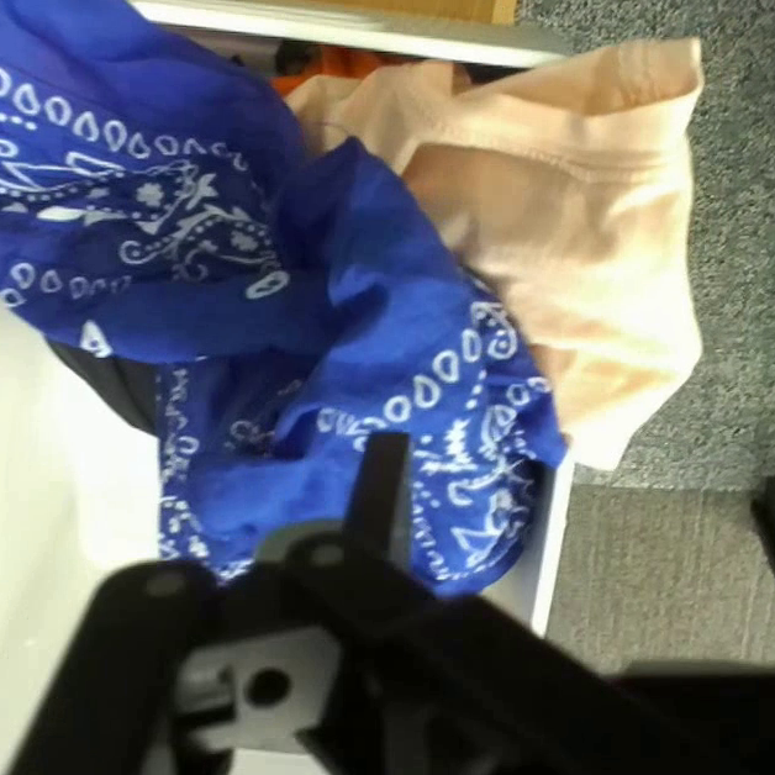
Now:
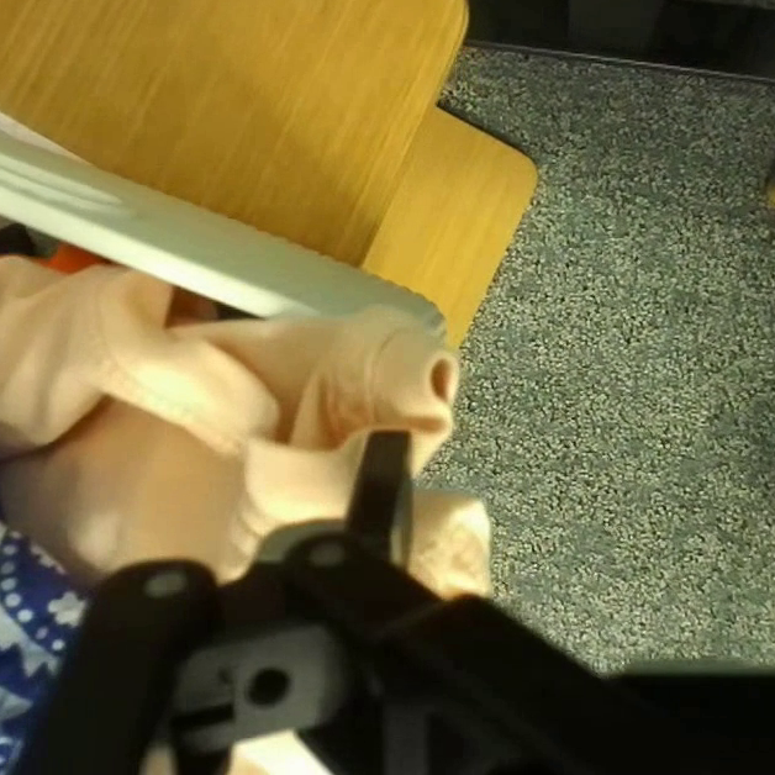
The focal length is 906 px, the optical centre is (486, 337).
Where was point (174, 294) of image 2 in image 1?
[455, 69]
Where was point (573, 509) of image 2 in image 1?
hidden
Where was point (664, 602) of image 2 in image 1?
[726, 254]
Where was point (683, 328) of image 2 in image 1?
[702, 2]
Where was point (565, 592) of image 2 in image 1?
hidden
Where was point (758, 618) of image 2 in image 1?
out of view
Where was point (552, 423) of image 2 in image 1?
hidden
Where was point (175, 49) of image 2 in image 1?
out of view
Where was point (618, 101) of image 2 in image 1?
out of view
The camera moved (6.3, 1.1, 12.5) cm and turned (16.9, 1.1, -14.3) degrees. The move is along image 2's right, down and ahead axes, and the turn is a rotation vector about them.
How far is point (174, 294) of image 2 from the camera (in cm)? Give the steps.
In image 1: (455, 69)
Lens distortion: small
Corrected for the turn = (455, 69) rotated by (-16.9, -1.1, 14.3) degrees = (471, 339)
Disparity in x = 471 − 174 = 297 px
Pixels from centre = 471 − 486 = -15 px
Depth = (focal length × move right − pixels from centre × move ahead) / disparity = (906 × 6.3 − (-15) × 12.5) / 297 = (5707.8 − (-187.5)) / 297 = 5895.3 / 297 = 19.8 cm
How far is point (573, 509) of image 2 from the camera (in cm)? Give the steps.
In image 1: hidden, so can't triangulate
Depth by eye ≈ 101.4 cm
